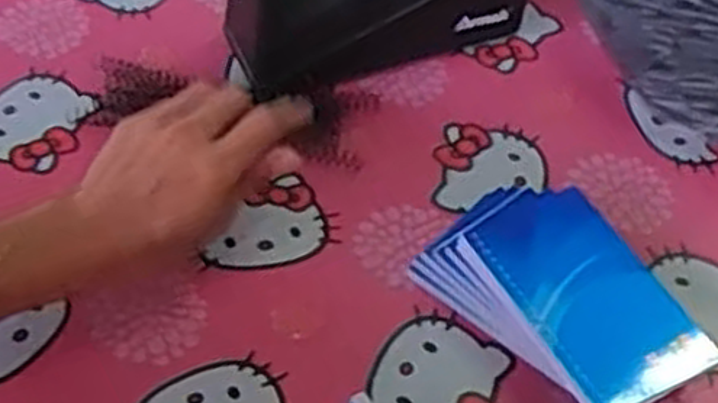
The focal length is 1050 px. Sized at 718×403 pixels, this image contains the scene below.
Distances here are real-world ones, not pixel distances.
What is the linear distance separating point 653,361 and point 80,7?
0.489 metres

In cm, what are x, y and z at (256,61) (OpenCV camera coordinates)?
(-7.1, -9.6, 71.7)

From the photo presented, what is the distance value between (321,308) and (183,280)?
0.084 m

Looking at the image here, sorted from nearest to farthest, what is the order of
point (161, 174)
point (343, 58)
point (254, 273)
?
point (161, 174)
point (254, 273)
point (343, 58)

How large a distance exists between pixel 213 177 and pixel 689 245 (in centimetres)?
30.4

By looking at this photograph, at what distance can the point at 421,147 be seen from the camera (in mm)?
709

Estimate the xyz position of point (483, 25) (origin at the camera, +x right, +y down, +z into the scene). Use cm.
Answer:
(9.0, -12.7, 75.8)

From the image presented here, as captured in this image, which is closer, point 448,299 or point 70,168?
point 448,299

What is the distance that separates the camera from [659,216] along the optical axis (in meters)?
0.680

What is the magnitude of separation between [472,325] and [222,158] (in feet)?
0.579

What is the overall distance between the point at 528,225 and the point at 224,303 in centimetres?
18.6

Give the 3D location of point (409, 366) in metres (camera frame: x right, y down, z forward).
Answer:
(0.029, 0.094, 0.599)

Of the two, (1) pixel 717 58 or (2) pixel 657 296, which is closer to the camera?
(2) pixel 657 296

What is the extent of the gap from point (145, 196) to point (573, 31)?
0.382 m

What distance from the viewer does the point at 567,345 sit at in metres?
0.570

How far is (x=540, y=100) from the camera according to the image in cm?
74.3

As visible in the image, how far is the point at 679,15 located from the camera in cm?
68.4

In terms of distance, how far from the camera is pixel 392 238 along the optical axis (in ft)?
2.159

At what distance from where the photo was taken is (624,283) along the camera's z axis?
593 mm

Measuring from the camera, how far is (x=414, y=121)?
28.49 inches

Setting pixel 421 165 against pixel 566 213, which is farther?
pixel 421 165

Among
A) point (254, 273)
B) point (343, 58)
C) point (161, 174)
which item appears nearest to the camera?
point (161, 174)

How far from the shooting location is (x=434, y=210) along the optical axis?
2.211 ft
